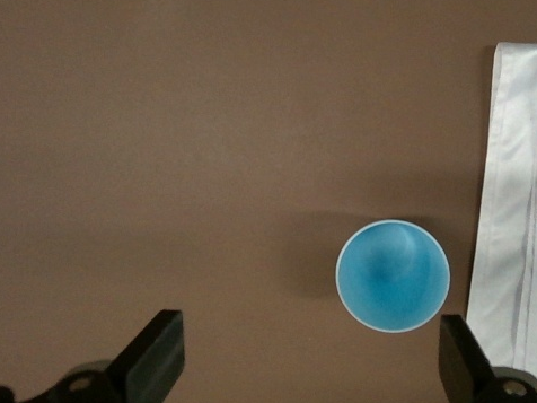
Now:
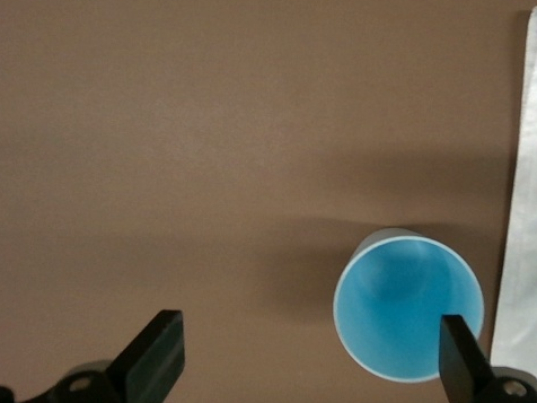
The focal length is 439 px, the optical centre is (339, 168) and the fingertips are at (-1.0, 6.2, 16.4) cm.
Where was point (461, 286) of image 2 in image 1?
[436, 261]
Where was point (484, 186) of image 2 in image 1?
[459, 186]
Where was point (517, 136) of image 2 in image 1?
[485, 146]
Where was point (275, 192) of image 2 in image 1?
[290, 190]
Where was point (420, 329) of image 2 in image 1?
[404, 295]
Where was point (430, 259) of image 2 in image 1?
[413, 241]
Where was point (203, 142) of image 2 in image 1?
[232, 150]
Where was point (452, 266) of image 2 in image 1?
[430, 247]
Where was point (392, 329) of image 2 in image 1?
[382, 294]
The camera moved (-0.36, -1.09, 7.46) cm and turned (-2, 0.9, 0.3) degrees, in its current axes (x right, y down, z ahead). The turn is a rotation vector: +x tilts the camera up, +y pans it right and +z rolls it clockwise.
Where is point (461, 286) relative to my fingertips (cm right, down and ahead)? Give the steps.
In image 1: (436, 261)
Lens distortion: small
Without the rotation = (436, 261) rotated by (2, -0.9, -0.3) degrees = (429, 244)
Parallax in y = 244 - 286 = -42 px
Pixels from centre = 244 - 168 = 76 px
Depth = (focal length × move down - pixels from centre × move ahead) / parallax = (439 × (-1.09) - 76 × 7.46) / (-42) = (-478.51 - 566.96) / (-42) = -1045.47 / (-42) = 24.9 cm
Right of the camera = (x - centre x) × depth / focal length = (461 - 339) × 24.9 / 439 = 6.9 cm
Down from the camera = (y - centre y) × depth / focal length = (286 - 168) × 24.9 / 439 = 6.7 cm
Offset = (right, down, depth) - fingertips = (6.9, 6.7, 24.9) - (-1.0, 6.2, 16.4) = (7.9, 0.5, 8.5) cm
If I closed now, would that point be between the fingertips? no
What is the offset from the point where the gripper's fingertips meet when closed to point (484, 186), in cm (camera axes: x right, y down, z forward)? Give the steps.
In image 1: (459, 186)
Lens distortion: small
Without the rotation = (459, 186) rotated by (2, -0.9, -0.3) degrees = (452, 170)
Parallax in x = 452 - 484 = -32 px
Pixels from centre = 452 - 339 = 113 px
Depth = (focal length × move right - pixels from centre × move ahead) / parallax = (439 × (-0.36) - 113 × 7.46) / (-32) = (-158.04 - 842.98) / (-32) = -1001.02 / (-32) = 31.3 cm
Right of the camera = (x - centre x) × depth / focal length = (484 - 339) × 31.3 / 439 = 10.3 cm
Down from the camera = (y - centre y) × depth / focal length = (186 - 168) × 31.3 / 439 = 1.3 cm
Offset = (right, down, depth) - fingertips = (10.3, 1.3, 31.3) - (-1.0, 6.2, 16.4) = (11.3, -4.9, 14.9) cm
If I closed now, would that point be between the fingertips? no
